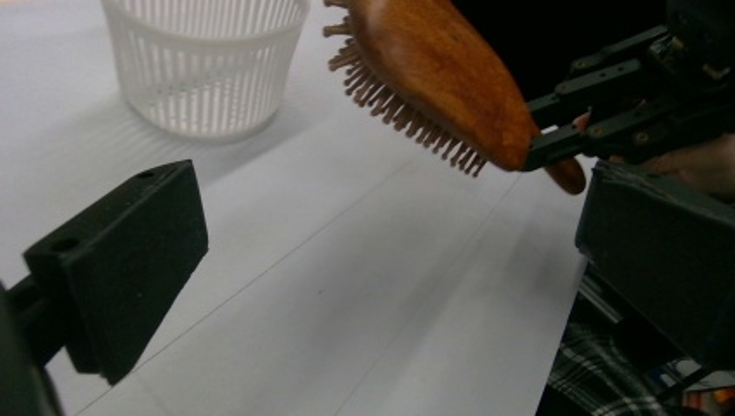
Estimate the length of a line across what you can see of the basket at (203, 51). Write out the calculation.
Real span ≈ 11.6 cm
Edge pixels: (117, 70), (288, 70)
Span in the image = 288 - 117 = 171 px
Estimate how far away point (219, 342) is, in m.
0.214
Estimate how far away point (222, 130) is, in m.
0.288
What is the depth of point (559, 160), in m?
0.224
